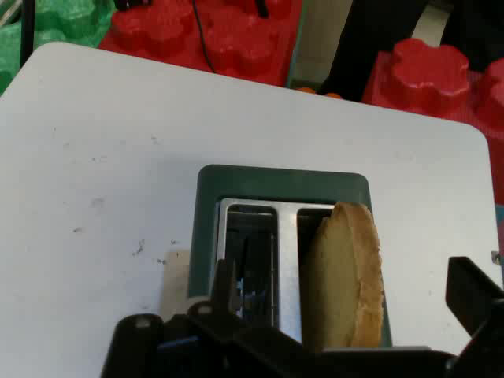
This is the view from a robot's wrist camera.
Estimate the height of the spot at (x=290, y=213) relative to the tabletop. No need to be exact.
Around 159 mm

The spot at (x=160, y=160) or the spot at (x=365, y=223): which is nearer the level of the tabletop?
The spot at (x=160, y=160)

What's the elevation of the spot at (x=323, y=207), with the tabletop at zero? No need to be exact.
Around 161 mm

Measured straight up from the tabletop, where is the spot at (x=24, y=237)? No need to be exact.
Around 0 mm

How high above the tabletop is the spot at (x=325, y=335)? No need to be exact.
Around 147 mm

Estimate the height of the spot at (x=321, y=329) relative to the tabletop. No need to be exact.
Around 142 mm

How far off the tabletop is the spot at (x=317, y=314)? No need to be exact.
Around 137 mm

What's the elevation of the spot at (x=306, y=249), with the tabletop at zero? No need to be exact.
Around 117 mm

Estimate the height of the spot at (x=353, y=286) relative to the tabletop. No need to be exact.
Around 197 mm

